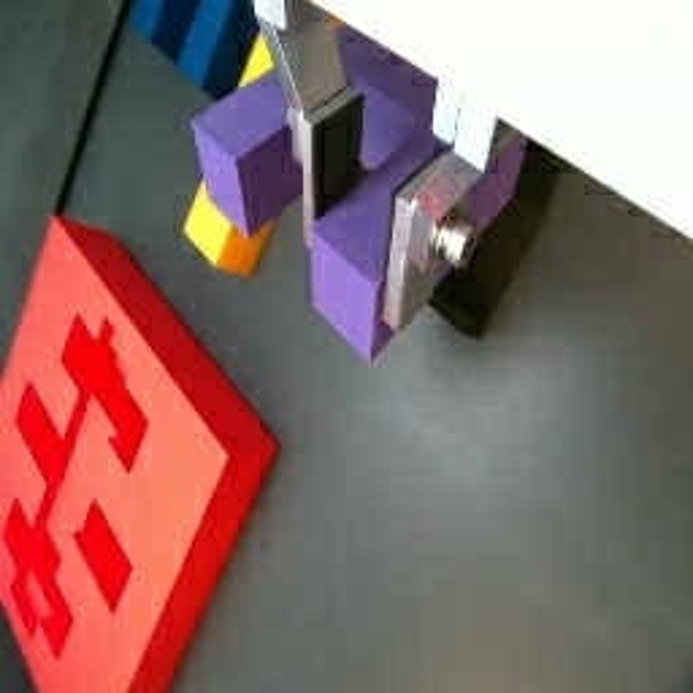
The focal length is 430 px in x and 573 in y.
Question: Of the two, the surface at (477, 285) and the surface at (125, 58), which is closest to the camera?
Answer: surface at (477, 285)

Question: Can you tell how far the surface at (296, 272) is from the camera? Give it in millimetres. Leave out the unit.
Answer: 294

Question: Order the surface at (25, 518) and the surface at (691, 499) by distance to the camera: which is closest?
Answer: surface at (691, 499)

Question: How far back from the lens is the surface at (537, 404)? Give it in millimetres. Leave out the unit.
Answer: 222

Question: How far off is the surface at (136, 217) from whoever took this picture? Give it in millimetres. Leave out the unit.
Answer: 375

